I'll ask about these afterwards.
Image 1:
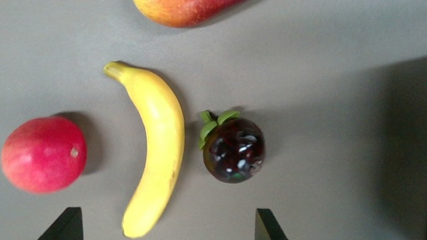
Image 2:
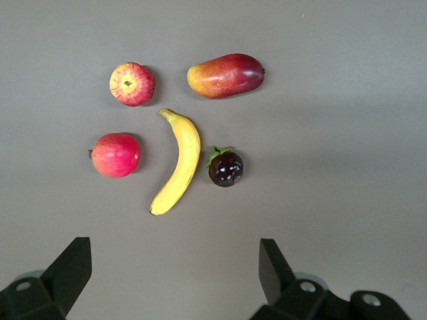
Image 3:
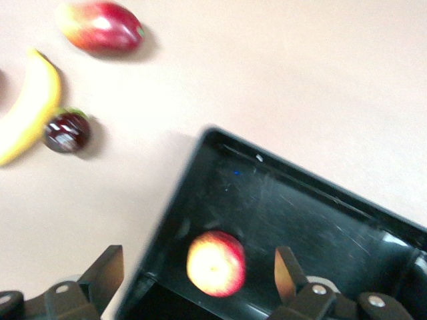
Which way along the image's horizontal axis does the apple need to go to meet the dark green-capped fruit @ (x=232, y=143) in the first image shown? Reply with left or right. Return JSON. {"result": "right"}
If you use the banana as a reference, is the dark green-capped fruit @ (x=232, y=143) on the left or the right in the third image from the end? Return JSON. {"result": "right"}
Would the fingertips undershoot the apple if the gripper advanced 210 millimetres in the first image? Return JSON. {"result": false}
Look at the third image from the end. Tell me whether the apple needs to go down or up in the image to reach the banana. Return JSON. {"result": "up"}
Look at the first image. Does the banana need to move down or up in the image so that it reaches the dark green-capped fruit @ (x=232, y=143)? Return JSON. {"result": "down"}
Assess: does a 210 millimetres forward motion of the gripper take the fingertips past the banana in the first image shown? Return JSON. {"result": true}
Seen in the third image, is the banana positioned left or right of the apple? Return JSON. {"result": "left"}
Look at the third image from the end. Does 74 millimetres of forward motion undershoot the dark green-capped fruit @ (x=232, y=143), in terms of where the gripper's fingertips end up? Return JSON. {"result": true}
